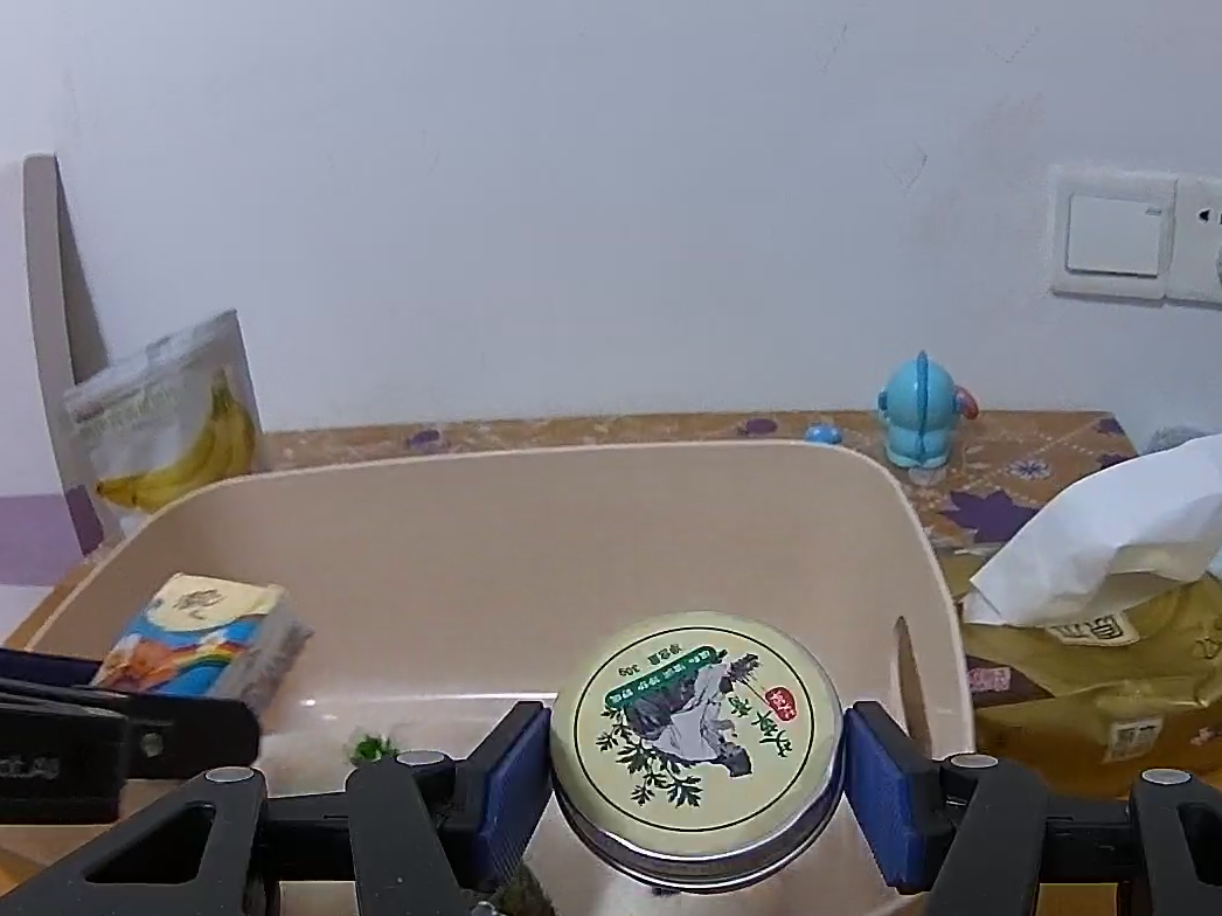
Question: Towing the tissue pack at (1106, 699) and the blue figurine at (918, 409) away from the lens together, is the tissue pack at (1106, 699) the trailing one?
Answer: yes

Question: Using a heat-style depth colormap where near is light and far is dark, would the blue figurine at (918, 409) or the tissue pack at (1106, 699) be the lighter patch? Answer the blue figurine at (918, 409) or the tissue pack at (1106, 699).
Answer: the tissue pack

